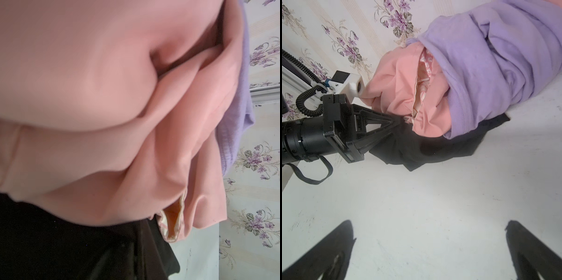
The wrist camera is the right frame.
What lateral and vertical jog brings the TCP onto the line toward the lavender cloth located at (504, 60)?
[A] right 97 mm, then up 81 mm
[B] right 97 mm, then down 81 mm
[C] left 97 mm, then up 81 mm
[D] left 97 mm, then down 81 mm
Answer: A
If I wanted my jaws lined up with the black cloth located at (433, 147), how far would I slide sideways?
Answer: Right 11 mm.
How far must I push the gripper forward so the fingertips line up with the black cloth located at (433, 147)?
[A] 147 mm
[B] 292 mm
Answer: A
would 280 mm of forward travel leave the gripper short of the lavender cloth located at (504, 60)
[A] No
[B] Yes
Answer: A
